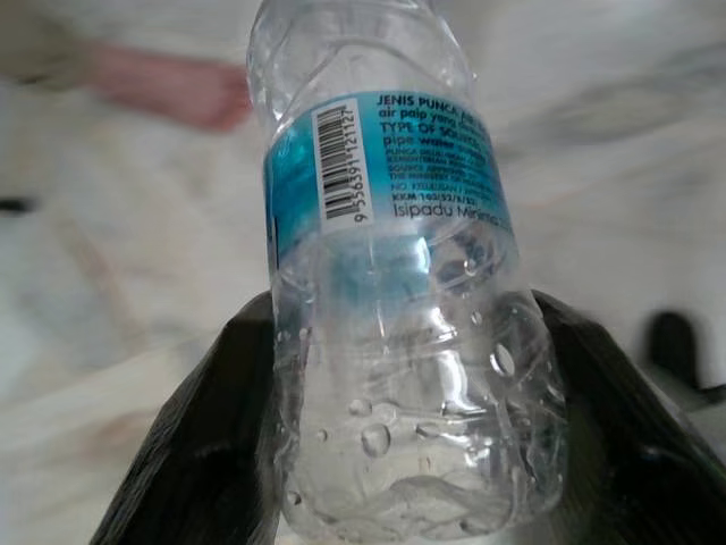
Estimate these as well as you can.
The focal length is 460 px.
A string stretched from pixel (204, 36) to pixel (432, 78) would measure 85 cm.
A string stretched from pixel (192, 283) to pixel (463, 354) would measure 77 cm.
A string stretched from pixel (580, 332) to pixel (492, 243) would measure 2 cm.
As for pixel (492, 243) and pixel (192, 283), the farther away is pixel (192, 283).
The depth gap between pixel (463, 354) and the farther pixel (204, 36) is 73 cm.
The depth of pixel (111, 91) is 76 cm.
